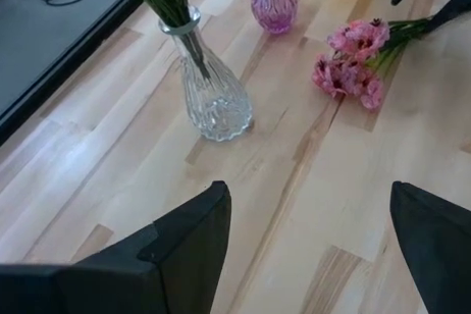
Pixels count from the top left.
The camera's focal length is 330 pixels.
Seen from my wrist camera, is the purple vase at column 274, row 6 above or below my line, and how far, in mm? Answer: up: 69 mm
tcp to the purple vase at column 274, row 6 along the approach axis, how far
Report lengths in mm. Answer: around 345 mm
Is the purple vase at column 274, row 6 left or right of the gripper, and by how much, in mm? Answer: left: 21 mm
